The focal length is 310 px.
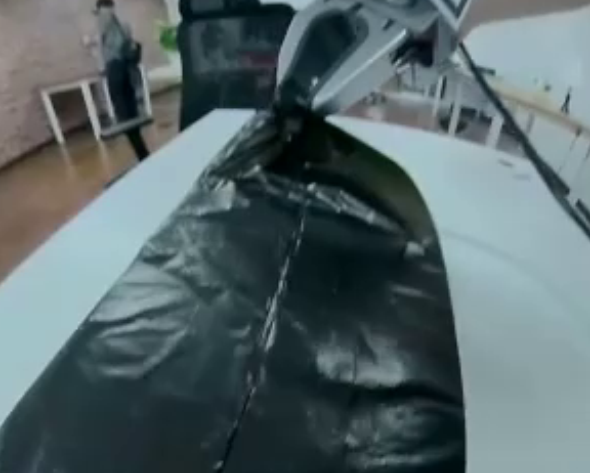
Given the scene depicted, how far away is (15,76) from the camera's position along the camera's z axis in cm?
265.1

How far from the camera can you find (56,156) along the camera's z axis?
109.39 inches

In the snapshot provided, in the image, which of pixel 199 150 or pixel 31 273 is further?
pixel 199 150

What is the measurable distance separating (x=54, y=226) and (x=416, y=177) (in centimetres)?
205.8

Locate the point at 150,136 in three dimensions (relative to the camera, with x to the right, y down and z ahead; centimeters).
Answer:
(-145.6, -115.6, 315.4)

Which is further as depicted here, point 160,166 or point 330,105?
point 160,166

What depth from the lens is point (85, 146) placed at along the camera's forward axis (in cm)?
300.5

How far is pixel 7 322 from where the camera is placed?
6.10 inches

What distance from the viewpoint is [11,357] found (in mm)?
133

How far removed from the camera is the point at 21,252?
138.2cm

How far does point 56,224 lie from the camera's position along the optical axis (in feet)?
5.43

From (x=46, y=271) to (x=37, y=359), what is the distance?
9.9 centimetres

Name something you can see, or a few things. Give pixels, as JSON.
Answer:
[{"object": "bag", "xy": [300, 340]}]

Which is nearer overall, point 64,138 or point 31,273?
point 31,273

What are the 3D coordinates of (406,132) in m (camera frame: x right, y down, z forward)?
(0.197, -0.182, 0.580)

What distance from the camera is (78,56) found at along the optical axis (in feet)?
11.84

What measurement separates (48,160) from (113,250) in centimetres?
355.2

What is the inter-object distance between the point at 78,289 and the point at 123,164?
8.987 feet
